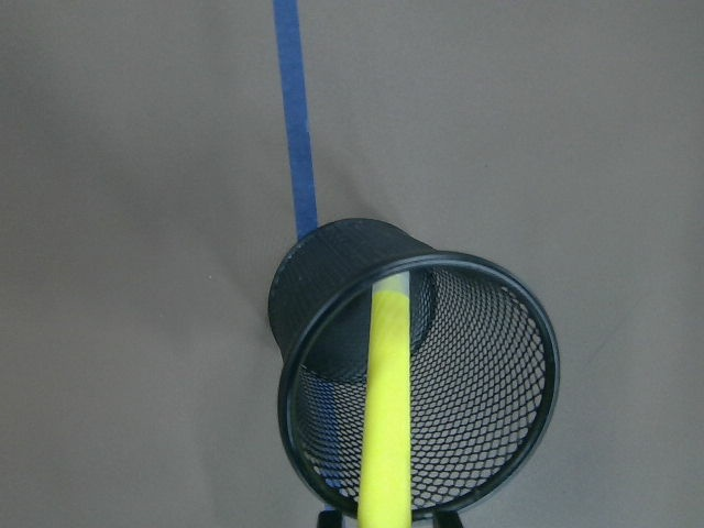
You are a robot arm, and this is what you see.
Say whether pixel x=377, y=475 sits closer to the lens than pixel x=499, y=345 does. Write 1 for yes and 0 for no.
1
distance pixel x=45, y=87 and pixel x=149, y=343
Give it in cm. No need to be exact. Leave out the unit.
11
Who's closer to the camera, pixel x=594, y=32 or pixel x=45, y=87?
pixel x=45, y=87
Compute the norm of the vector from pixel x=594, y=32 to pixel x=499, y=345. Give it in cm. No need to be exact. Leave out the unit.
16
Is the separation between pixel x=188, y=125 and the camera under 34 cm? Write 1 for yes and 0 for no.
1
